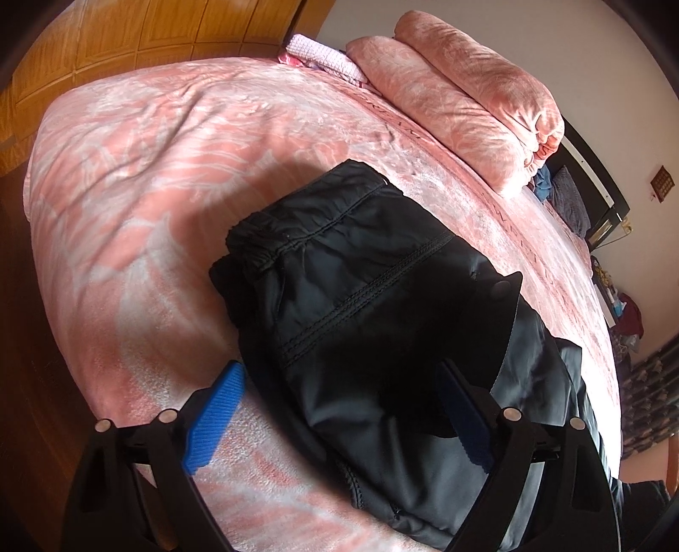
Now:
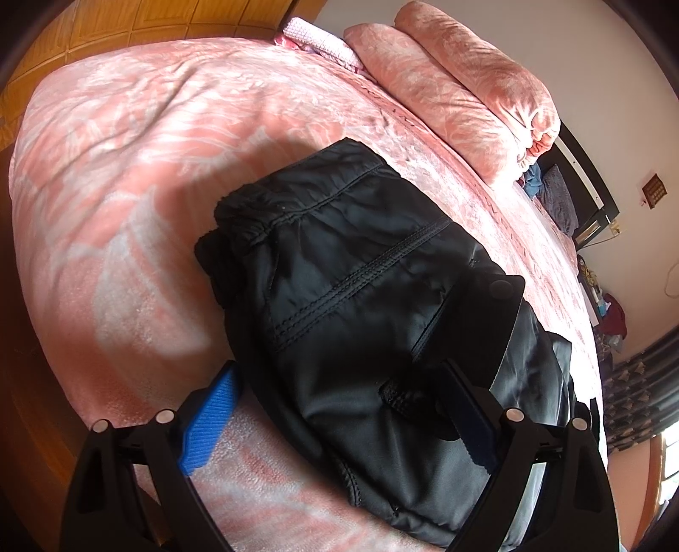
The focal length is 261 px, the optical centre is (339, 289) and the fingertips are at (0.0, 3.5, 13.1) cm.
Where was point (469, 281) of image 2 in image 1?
[470, 293]
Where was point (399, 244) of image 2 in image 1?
[400, 263]
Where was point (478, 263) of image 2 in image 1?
[479, 275]
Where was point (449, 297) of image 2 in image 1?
[450, 309]
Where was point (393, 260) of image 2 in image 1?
[394, 279]
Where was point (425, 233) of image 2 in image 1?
[426, 250]
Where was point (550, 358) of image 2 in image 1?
[556, 365]
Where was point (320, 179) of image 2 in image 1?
[323, 204]
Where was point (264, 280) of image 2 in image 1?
[273, 303]
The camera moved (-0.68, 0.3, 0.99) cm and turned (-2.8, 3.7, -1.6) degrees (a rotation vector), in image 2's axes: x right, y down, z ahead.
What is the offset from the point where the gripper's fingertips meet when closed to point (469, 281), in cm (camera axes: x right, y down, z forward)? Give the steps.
Match in image 1: (470, 293)
Lens distortion: small
Corrected for the turn = (470, 293) rotated by (2.8, -3.7, 1.6) degrees = (450, 284)
Shift in x = 450 − 469 = -19 px
Pixels from centre = 450 − 339 = 111 px
Depth = (focal length × move right − pixels from centre × move ahead) / shift = (261 × (-0.68) − 111 × 0.99) / (-19) = (-177.48 − 109.89) / (-19) = -287.37 / (-19) = 15.1 cm
Right of the camera ≈ 8.3 cm
Down from the camera ≈ -0.5 cm
Offset = (right, down, depth) − fingertips = (8.3, -0.5, 15.1) − (0.0, 3.5, 13.1) = (8.3, -4.0, 2.0) cm
Would the fingertips close on that exact spot? no
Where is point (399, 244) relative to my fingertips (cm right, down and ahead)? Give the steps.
Match in image 1: (400, 263)
Lens distortion: small
Corrected for the turn = (400, 263) rotated by (2.8, -3.7, 1.6) degrees = (384, 252)
Shift in x = 384 − 399 = -15 px
Pixels from centre = 384 − 339 = 45 px
Depth = (focal length × move right − pixels from centre × move ahead) / shift = (261 × (-0.68) − 45 × 0.99) / (-15) = (-177.48 − 44.55) / (-15) = -222.03 / (-15) = 14.8 cm
Right of the camera = (x − centre x) × depth / focal length = (399 − 339) × 14.8 / 261 = 3.4 cm
Down from the camera = (y − centre y) × depth / focal length = (244 − 289) × 14.8 / 261 = -2.6 cm
Offset = (right, down, depth) − fingertips = (3.4, -2.6, 14.8) − (0.0, 3.5, 13.1) = (3.4, -6.1, 1.7) cm
Would the fingertips close on that exact spot? no
